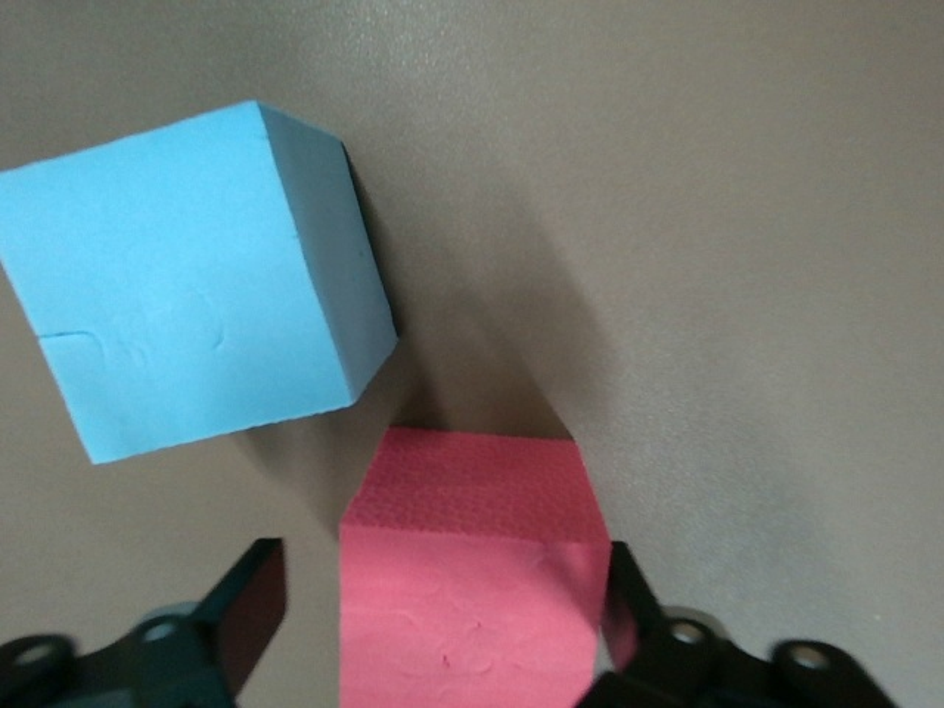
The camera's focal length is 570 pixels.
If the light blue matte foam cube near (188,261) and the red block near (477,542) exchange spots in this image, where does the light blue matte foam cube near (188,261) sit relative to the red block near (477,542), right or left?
right

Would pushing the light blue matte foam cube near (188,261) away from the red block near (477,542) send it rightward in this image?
no

